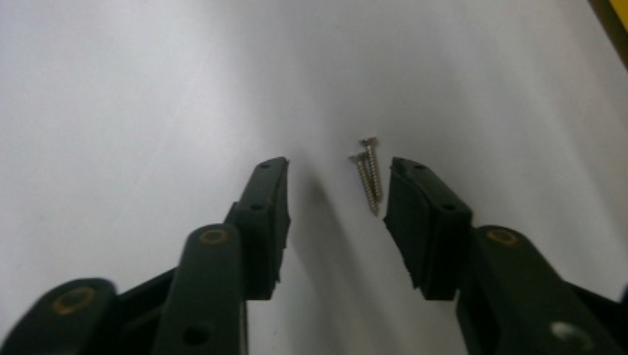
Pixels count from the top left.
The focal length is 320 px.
So how far away from us is pixel (x=216, y=230) in this picture?
75 mm.
Camera-to-pixel (x=258, y=271) range?
76 mm.
How far are pixel (x=519, y=175) and pixel (x=239, y=30) from each other?
124 mm.
Is the separation between pixel (x=393, y=327) and the camera under 300 mm? Yes or no?
Yes.
What's the depth of pixel (x=239, y=30) in this frame?
126 mm.
Can you tell how far pixel (x=292, y=96) is from the camera?
125 mm.
